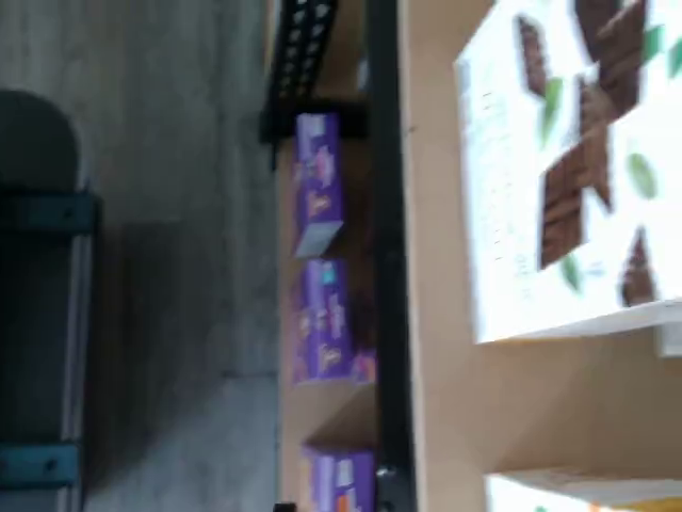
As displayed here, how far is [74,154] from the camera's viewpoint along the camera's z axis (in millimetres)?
676

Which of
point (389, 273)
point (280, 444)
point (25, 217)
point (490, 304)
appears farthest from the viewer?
point (280, 444)

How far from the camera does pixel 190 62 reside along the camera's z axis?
3.537 ft

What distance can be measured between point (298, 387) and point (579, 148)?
756 mm

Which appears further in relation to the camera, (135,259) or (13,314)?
(135,259)

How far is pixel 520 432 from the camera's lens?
29.7 centimetres

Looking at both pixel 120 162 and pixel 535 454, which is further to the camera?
pixel 120 162

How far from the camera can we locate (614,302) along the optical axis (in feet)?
0.645

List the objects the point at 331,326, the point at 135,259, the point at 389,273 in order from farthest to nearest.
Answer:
the point at 135,259 > the point at 331,326 > the point at 389,273

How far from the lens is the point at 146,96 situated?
1051 mm

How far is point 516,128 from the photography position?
0.258m

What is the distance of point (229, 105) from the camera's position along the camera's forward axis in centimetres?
107.5

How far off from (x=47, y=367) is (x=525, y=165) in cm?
54.6

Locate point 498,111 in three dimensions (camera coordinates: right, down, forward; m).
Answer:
(0.063, -0.066, 0.275)

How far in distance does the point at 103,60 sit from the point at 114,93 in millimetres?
60

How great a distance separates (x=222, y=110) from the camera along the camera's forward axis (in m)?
1.071

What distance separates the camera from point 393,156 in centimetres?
34.1

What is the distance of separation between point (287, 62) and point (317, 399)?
0.461 metres

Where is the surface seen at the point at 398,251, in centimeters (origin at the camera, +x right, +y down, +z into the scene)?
(2.5, -0.9, 33.2)

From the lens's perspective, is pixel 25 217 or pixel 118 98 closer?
pixel 25 217

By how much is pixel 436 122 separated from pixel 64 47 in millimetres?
925

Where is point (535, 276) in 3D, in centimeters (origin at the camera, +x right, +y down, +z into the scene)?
(7.0, 0.3, 24.2)

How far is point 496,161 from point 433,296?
6.8 cm
